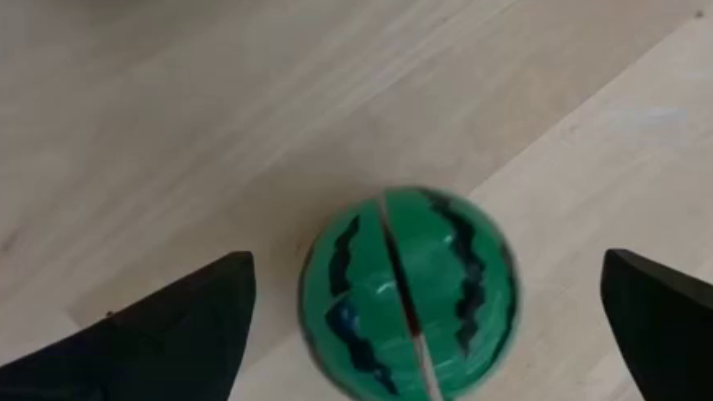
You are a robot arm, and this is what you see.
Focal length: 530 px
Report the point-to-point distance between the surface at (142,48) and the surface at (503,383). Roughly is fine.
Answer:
7 inches
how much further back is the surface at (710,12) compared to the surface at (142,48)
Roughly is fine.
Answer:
3 inches
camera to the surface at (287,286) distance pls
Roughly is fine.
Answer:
7 inches
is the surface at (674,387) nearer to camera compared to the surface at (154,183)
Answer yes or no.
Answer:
yes
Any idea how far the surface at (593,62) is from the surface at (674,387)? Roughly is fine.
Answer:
6 inches
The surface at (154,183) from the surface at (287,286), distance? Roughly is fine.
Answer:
2 inches
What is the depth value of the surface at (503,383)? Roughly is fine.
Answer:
8 inches
